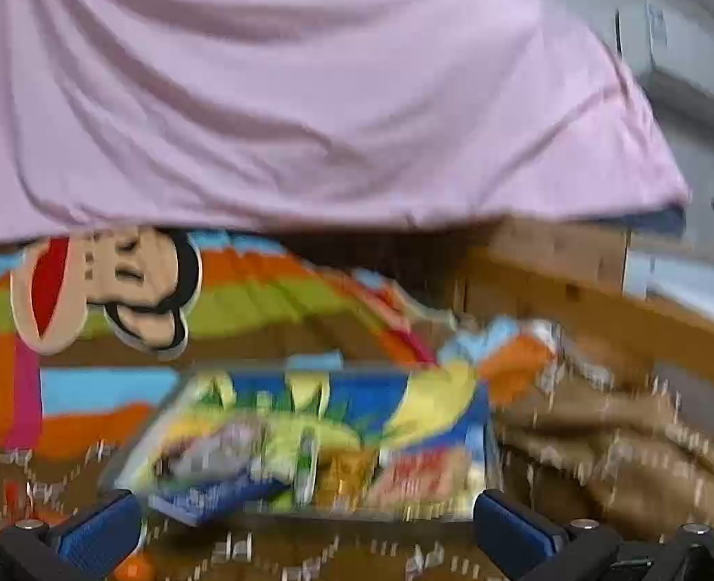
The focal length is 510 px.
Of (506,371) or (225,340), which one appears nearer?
(506,371)

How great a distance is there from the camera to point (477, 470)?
1.410 feet

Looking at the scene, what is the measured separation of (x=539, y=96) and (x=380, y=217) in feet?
1.16

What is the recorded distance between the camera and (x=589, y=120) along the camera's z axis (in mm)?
802

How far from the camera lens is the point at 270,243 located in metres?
0.84

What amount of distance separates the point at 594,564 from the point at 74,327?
682 millimetres

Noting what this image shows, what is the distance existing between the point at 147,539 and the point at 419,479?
9.08 inches

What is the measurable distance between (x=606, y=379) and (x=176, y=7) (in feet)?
2.98

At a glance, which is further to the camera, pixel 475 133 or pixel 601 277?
pixel 475 133

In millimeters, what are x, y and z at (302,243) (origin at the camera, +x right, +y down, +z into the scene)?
(-96, -84, 923)

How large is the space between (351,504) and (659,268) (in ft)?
1.60

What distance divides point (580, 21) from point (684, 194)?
1.455 ft

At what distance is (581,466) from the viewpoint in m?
0.37

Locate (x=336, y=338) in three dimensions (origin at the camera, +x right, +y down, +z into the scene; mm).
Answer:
(-26, 62, 665)

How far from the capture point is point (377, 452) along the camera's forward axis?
1.446 ft

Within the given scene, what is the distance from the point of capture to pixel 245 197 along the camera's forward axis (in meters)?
0.81

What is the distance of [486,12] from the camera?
2.603ft

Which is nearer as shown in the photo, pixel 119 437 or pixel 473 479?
pixel 473 479

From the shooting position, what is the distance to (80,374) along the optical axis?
22.01 inches

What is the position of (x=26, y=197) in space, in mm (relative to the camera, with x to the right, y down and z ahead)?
(-587, -192, 784)

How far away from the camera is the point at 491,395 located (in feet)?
1.79

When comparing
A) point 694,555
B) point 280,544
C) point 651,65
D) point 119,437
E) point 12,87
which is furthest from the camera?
point 651,65

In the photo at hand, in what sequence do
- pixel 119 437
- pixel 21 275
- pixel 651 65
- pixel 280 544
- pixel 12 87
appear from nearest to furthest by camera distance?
pixel 280 544 → pixel 119 437 → pixel 21 275 → pixel 12 87 → pixel 651 65
